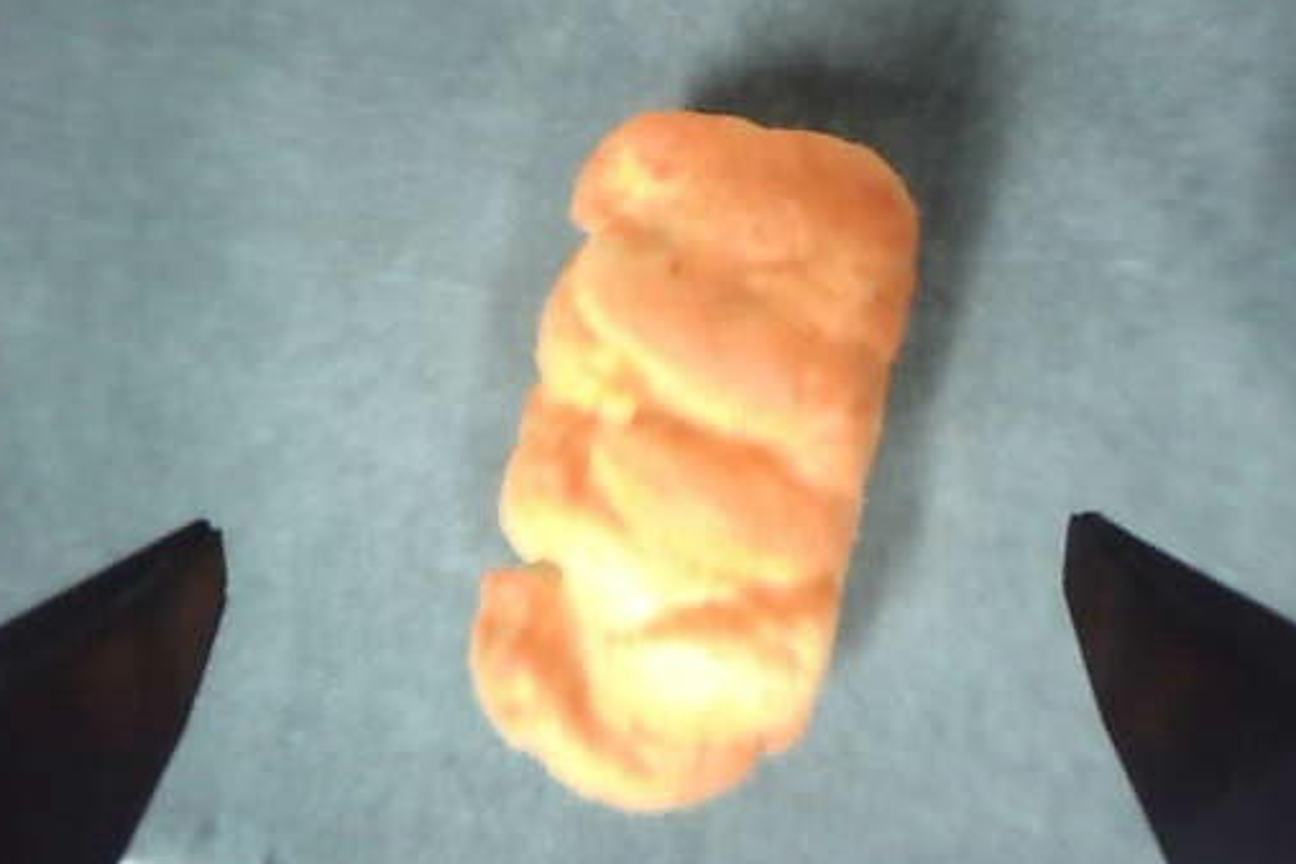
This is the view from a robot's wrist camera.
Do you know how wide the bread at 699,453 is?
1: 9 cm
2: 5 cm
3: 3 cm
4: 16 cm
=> 2
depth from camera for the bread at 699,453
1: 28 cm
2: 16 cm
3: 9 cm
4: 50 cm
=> 2
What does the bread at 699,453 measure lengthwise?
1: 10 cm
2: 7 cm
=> 1
